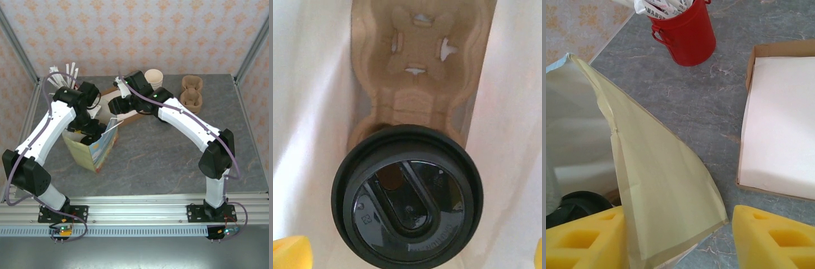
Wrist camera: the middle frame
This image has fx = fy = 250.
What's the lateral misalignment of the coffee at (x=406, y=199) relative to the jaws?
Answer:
Left: 9 millimetres
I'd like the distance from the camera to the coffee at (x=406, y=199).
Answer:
About 137 millimetres
